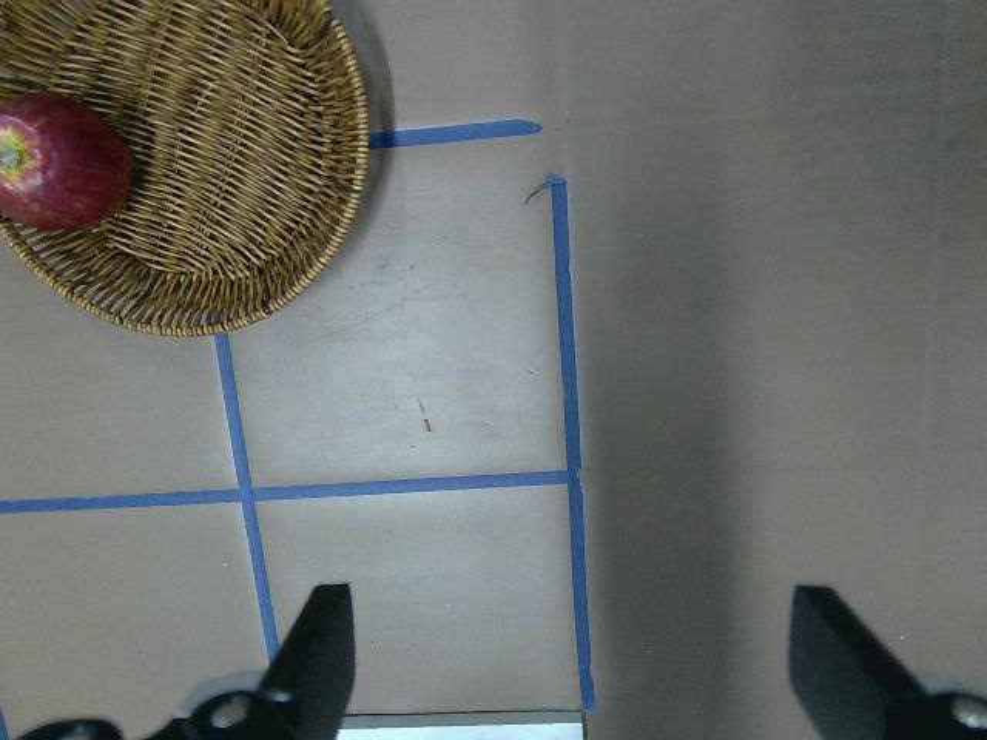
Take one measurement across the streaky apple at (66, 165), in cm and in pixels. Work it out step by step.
Physical size ≈ 7.5 cm
Endpoints: (66, 96), (66, 228)
Size in the image = 228 - 96 = 132 px
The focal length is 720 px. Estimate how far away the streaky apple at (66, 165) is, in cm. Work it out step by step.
Distance = focal length * physical size / size in the image = 720 * 7.5 / 132 = 40.9 cm
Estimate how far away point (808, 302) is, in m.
0.474
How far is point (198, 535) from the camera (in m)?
0.540
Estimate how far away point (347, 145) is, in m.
0.441
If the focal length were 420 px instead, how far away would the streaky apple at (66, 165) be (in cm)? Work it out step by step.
Distance = focal length * physical size / size in the image = 420 * 7.5 / 132 = 23.9 cm
